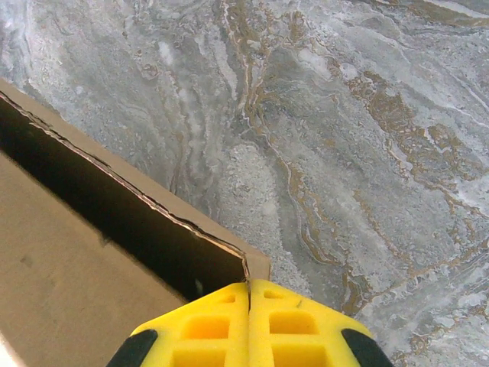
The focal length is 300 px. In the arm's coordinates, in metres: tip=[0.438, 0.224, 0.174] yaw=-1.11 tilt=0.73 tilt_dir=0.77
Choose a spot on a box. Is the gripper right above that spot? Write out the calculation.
Box: pixel (104, 251)
Where the gripper would land: (299, 272)
Offset right in the image ~ -0.062 m
Offset up in the image ~ 0.015 m
Image right, in the arm's axes = (cos(yaw), sin(yaw)) = (cos(-1.11), sin(-1.11)) = (0.445, -0.896)
Image up, in the arm's axes = (-sin(yaw), cos(yaw)) = (0.896, 0.445)
Move = offset right * image right + offset up * image up = -0.062 * (0.445, -0.896) + 0.015 * (0.896, 0.445) = (-0.014, 0.062) m
New position = tip + move = (0.438, 0.224) + (-0.014, 0.062) = (0.424, 0.286) m
Distance to move = sqrt((-0.014)**2 + 0.062**2) = 0.064 m
Lined up (within 0.02 m)? 0.064 >= 0.02, so no
